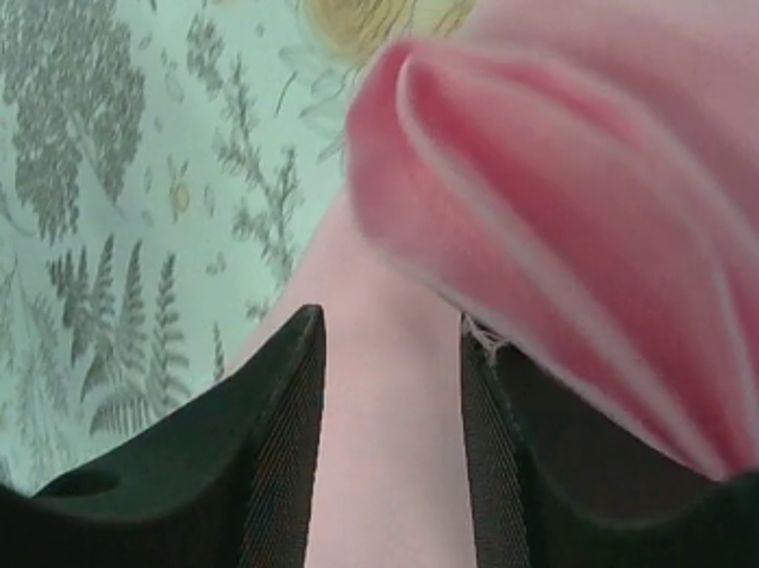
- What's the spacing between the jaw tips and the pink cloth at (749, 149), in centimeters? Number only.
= 6.5
